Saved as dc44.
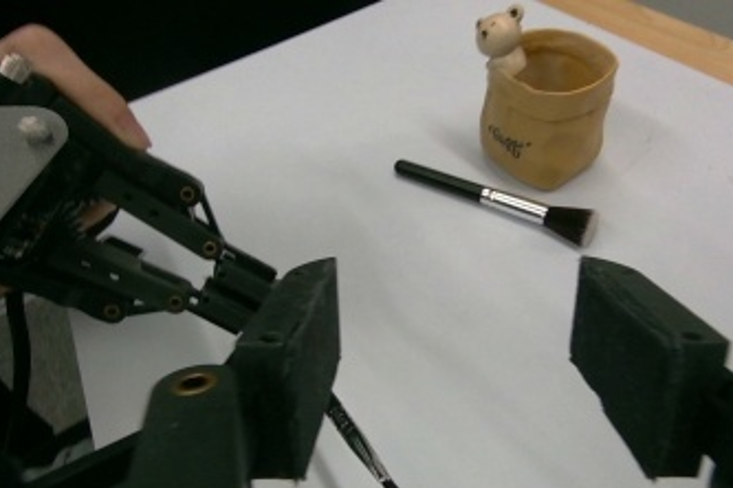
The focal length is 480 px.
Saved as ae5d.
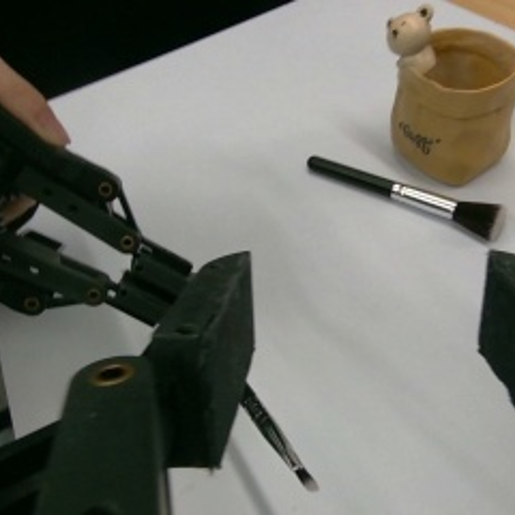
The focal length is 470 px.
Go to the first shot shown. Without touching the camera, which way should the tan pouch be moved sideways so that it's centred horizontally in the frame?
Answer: left
